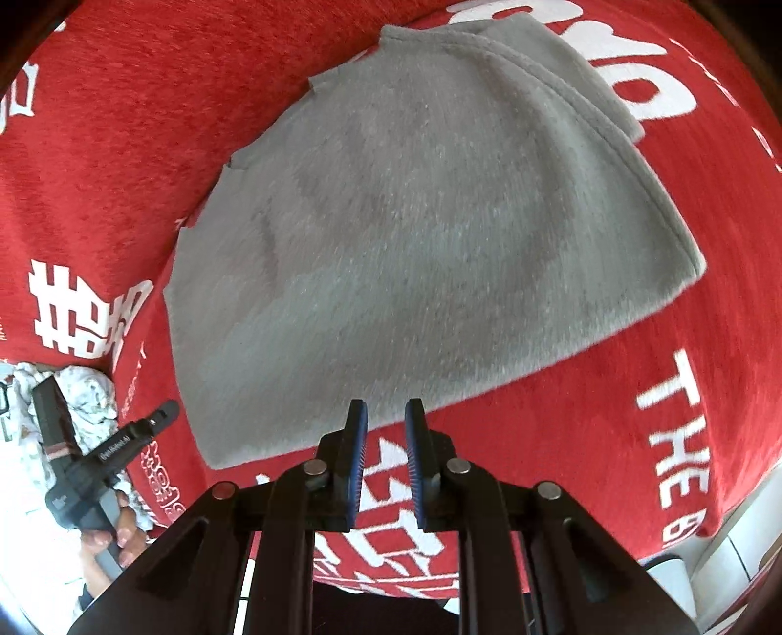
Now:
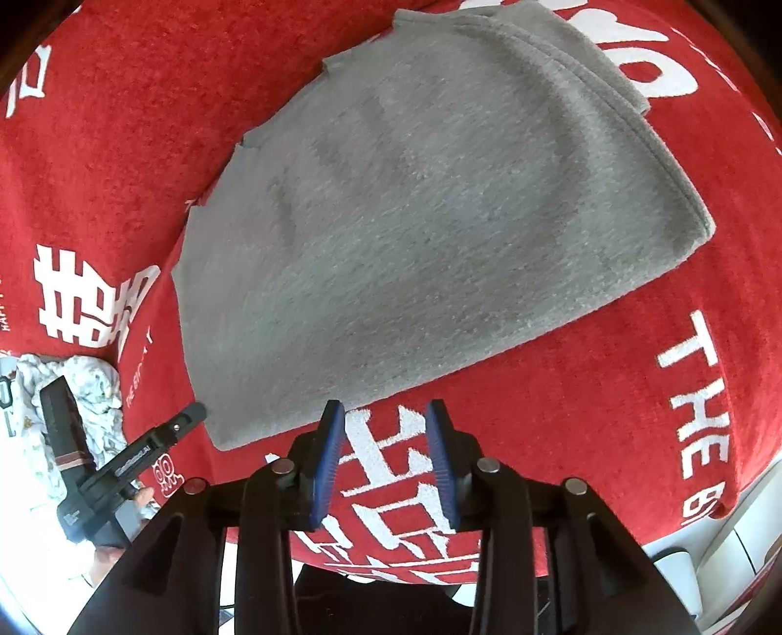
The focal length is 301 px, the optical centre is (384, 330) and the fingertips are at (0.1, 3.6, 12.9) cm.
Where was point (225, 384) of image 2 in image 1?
[216, 407]
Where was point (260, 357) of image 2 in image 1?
[249, 385]
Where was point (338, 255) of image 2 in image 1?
[319, 293]
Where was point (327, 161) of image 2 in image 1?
[309, 194]
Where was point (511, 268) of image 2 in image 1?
[488, 313]
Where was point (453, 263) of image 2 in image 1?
[430, 306]
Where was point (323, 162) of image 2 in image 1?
[305, 194]
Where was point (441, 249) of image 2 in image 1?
[419, 291]
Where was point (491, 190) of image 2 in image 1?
[471, 230]
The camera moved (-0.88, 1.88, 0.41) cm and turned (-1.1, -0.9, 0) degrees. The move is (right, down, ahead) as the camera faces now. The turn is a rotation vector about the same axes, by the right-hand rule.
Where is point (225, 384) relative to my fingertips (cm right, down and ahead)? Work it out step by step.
Same point in image 1: (216, 407)
Lens distortion: too large to triangulate
Estimated depth ≈ 24.0 cm
Right of the camera ≈ -14.2 cm
Down from the camera ≈ 4.8 cm
From the fingertips = (right, down, depth) - fingertips = (-14.2, 4.8, 24.0) - (0.1, 3.6, 12.9) = (-14.3, 1.2, 11.1) cm
Is that point where the fingertips would close? no
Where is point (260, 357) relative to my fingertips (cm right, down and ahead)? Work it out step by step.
Same point in image 1: (249, 385)
Lens distortion: too large to triangulate
Estimated depth ≈ 21.5 cm
Right of the camera ≈ -9.4 cm
Down from the camera ≈ 2.0 cm
From the fingertips = (right, down, depth) - fingertips = (-9.4, 2.0, 21.5) - (0.1, 3.6, 12.9) = (-9.5, -1.6, 8.6) cm
Is that point where the fingertips would close? no
